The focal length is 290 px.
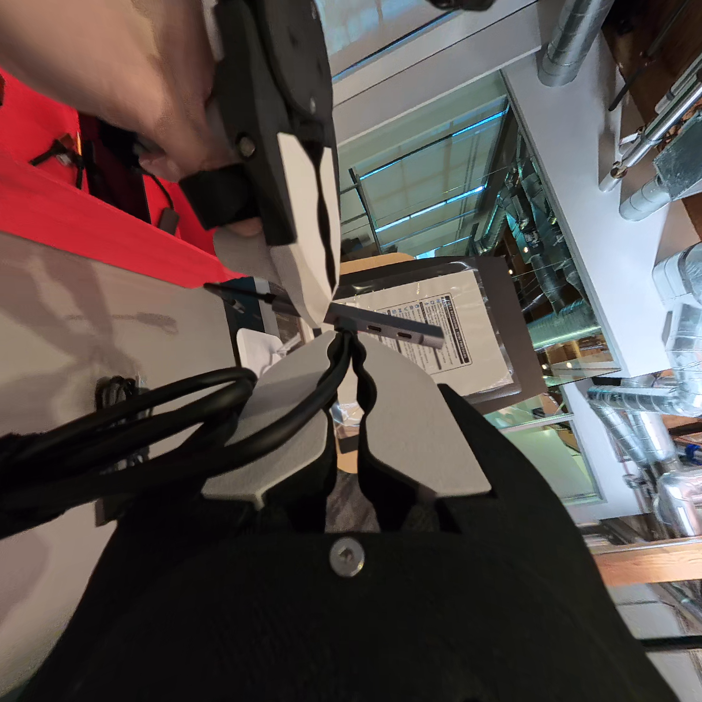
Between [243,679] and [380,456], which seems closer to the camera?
[243,679]

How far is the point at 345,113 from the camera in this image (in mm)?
2938

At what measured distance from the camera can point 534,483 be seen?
0.07 metres

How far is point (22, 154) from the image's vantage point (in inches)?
11.06

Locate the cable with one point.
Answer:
(336,378)

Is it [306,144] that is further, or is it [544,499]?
[306,144]

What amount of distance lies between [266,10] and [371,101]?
3.63 metres

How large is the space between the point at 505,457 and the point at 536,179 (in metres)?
4.25

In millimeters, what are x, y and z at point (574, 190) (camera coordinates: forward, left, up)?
(2466, -1872, 1342)

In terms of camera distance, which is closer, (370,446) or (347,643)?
(347,643)

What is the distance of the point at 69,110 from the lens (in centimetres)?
33.8

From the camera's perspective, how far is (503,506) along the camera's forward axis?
0.06 m

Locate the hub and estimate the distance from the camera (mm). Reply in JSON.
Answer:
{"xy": [383, 327], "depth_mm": 168}

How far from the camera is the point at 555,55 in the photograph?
7.765ft

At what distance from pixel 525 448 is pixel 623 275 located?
2.65 metres

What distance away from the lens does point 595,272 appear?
7.809ft

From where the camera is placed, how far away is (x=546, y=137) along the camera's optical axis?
2.56 metres

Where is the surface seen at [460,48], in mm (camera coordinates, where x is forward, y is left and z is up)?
(2680, -1000, 2753)

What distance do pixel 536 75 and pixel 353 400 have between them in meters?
3.69
